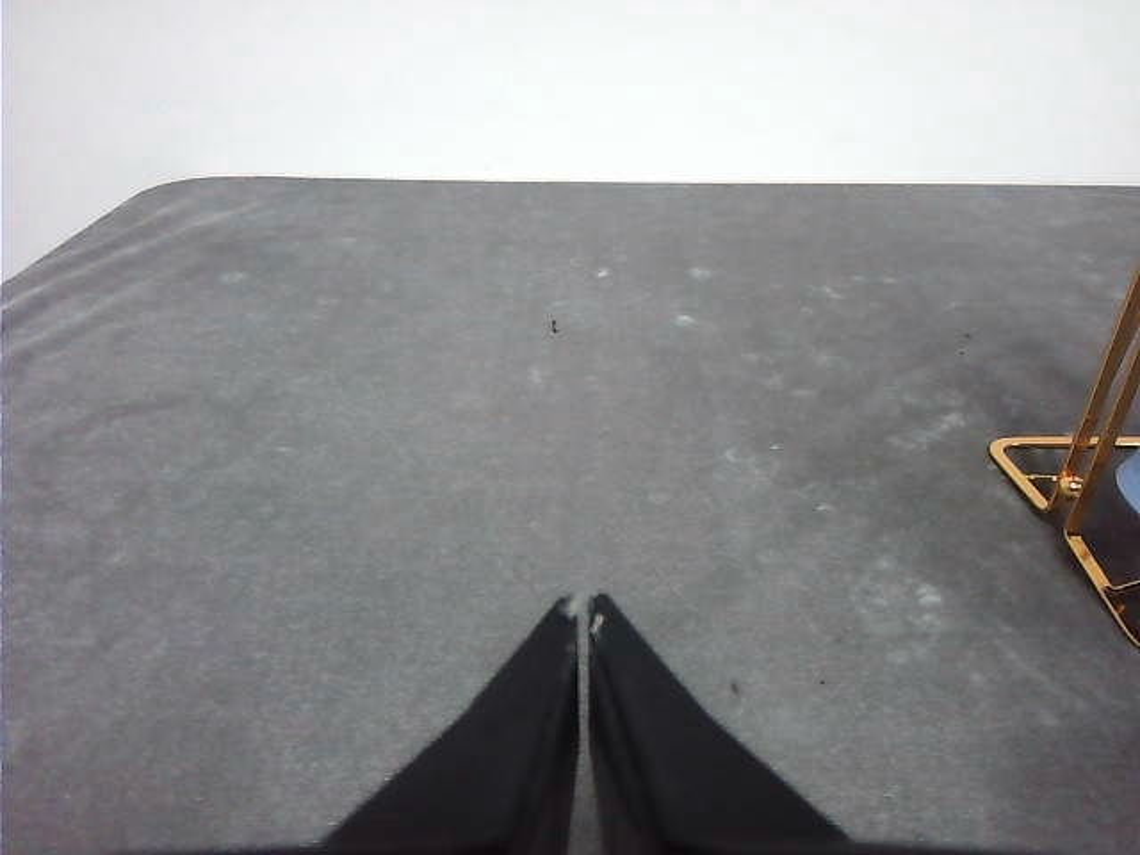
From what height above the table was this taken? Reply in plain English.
It's 20.9cm up.
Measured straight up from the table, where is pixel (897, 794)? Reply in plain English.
It's 0.0cm up.
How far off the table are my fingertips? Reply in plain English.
The tips are 11.7cm up.
